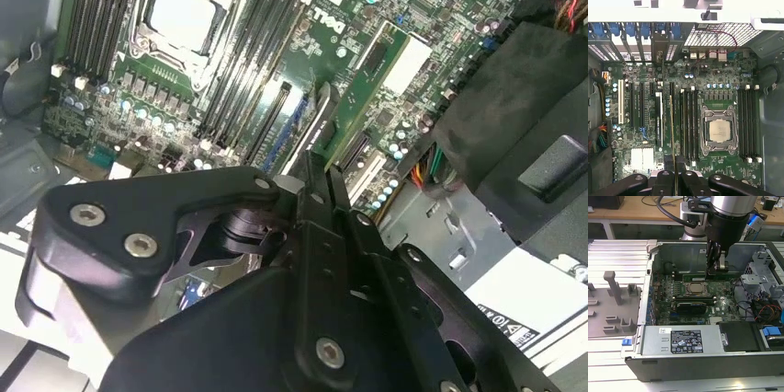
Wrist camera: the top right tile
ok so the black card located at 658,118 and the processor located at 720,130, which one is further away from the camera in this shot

processor

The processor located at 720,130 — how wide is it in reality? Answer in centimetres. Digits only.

4.4

